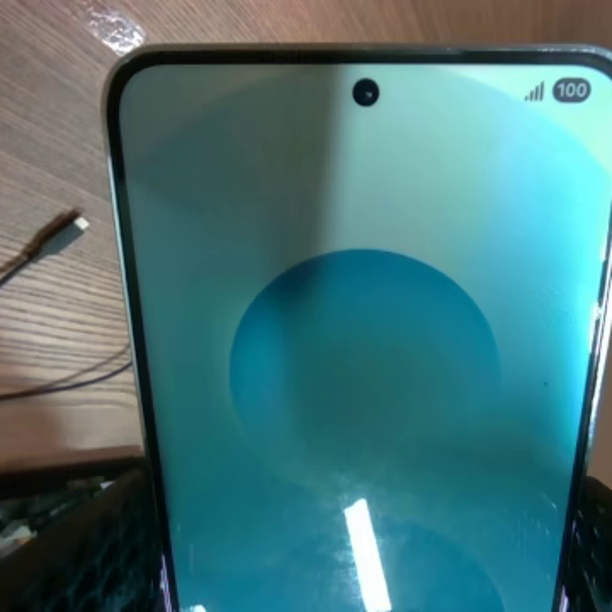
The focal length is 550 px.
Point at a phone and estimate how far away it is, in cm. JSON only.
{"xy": [371, 192], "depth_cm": 7.5}
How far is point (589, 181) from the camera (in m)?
0.074
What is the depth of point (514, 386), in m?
0.084
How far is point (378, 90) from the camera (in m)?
0.071
